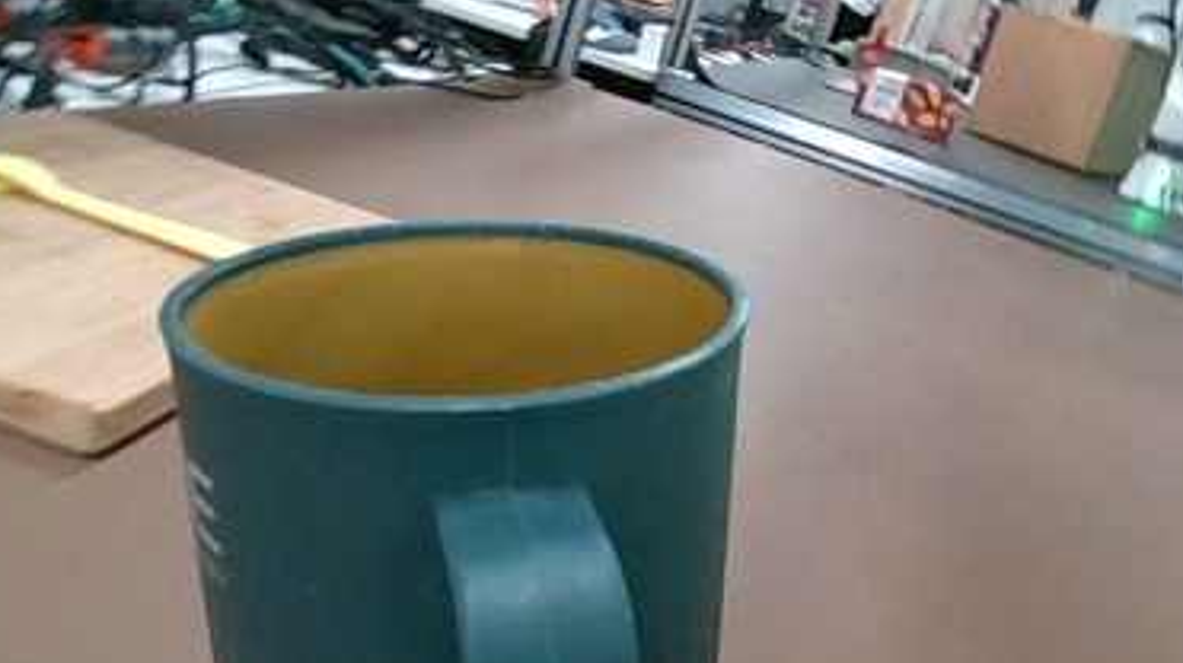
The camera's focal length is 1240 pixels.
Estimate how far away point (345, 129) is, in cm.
98.0
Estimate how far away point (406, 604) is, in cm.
14.2
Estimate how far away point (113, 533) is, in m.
0.362
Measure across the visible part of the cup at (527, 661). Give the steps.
True size ≈ 6.6 cm
Edges: (215, 661), (715, 661)
Apparent size = 715 - 215 = 500 px
